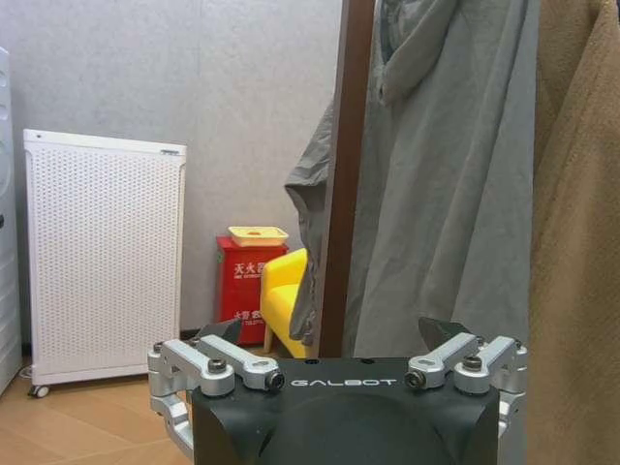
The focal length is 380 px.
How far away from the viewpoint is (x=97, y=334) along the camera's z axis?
1469 millimetres

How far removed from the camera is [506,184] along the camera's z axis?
0.322 m

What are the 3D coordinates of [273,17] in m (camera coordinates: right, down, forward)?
(-0.190, -1.096, 1.883)

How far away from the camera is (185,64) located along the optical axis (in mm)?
1763

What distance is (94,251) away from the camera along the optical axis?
140.8 cm

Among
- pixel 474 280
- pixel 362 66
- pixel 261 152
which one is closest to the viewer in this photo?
pixel 474 280

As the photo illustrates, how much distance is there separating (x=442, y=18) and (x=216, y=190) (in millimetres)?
1654

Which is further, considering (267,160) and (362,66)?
(267,160)

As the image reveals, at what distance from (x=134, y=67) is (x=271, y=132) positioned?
27.33 inches

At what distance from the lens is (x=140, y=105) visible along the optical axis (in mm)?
1720

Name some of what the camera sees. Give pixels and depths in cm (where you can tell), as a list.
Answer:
- grey garment [446, 174]
- white appliance [102, 256]: 142.2 cm

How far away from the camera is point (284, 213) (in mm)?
2103

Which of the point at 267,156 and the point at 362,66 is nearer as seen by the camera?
the point at 362,66

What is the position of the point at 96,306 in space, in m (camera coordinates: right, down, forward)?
(-0.823, 0.263, 1.445)

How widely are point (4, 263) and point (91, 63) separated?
896 mm

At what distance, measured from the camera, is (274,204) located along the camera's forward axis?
2083 mm

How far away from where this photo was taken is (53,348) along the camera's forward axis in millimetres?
1414

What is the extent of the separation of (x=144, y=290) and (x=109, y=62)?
100.0cm
